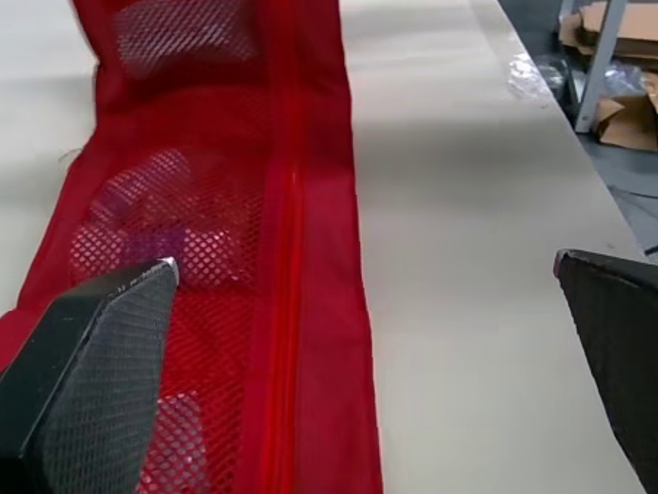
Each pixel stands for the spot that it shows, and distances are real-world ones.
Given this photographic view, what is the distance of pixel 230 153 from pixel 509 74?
0.730 feet

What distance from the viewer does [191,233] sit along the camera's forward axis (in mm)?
278

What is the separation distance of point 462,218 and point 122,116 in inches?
8.71

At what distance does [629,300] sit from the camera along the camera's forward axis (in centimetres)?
8.1

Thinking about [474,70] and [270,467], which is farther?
[474,70]

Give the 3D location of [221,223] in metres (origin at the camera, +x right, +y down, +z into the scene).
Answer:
(-0.053, -0.012, 0.284)

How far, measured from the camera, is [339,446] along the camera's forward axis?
0.695 ft

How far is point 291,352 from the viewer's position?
0.778 ft

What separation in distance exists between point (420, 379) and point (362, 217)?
0.102 m

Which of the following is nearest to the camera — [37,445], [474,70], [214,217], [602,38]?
[37,445]

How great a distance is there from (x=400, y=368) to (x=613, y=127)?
4.540 feet

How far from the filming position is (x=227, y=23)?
1.095 feet

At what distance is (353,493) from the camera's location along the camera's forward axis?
200mm

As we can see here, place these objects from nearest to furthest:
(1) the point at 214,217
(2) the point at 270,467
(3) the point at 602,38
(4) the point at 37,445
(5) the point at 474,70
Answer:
(4) the point at 37,445 < (2) the point at 270,467 < (1) the point at 214,217 < (5) the point at 474,70 < (3) the point at 602,38

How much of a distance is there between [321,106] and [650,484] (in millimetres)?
293

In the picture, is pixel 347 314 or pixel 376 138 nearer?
pixel 347 314

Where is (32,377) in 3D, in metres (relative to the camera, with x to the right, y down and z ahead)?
(-0.032, 0.014, 0.062)

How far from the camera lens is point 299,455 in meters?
0.209

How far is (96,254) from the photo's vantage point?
270 millimetres

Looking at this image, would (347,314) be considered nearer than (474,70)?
Yes

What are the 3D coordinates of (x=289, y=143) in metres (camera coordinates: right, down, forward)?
(-0.022, -0.060, 0.326)

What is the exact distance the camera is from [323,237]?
286mm

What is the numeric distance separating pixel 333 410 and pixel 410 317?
0.062m
